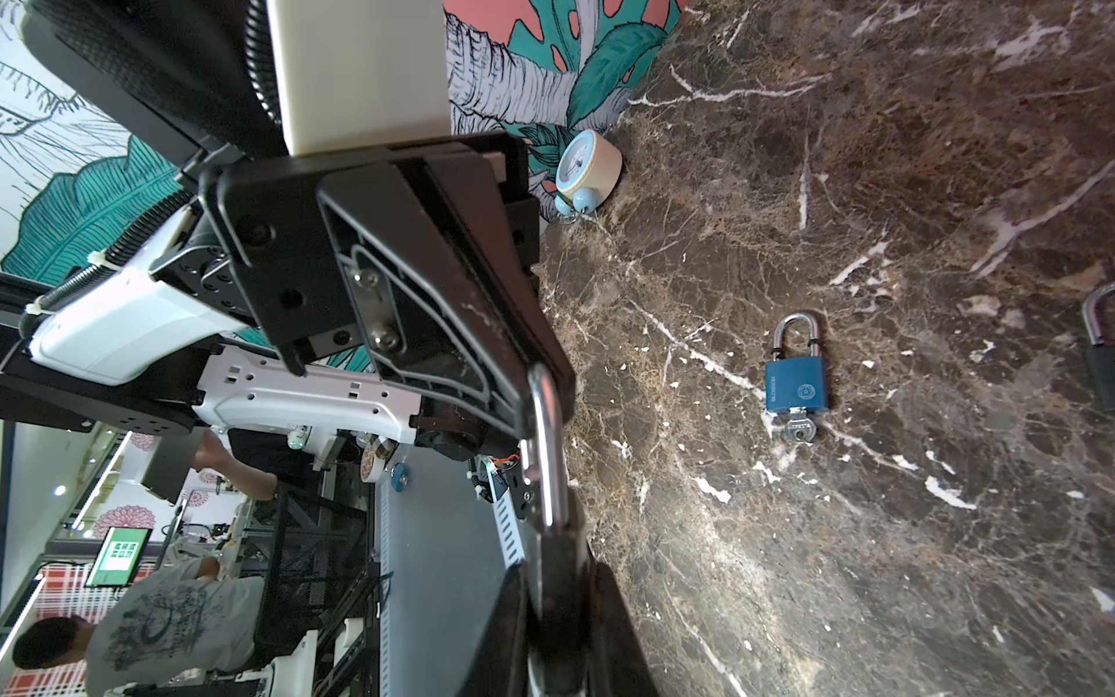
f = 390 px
Estimate the actual length of the padlock seen at (795, 388).
around 7.5 cm
